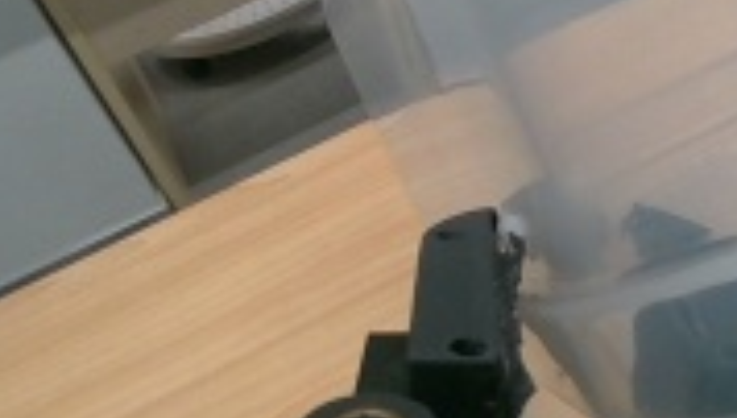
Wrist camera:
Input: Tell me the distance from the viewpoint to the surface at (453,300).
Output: 9.2 centimeters.
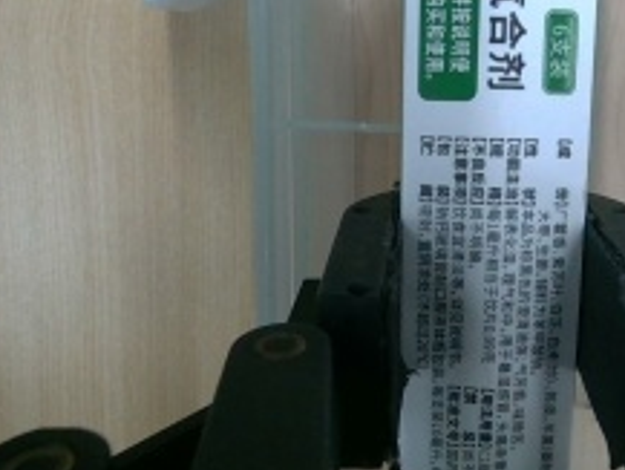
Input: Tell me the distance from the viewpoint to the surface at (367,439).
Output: 7.9 centimeters.
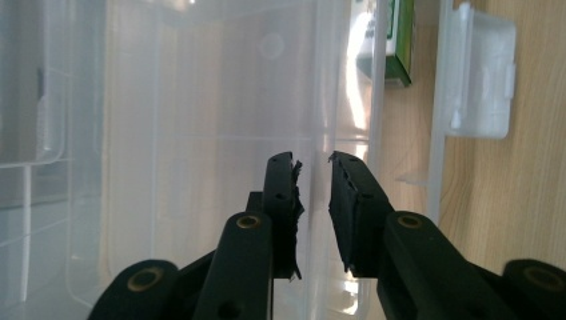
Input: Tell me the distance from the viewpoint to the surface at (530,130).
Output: 20.8 centimeters.
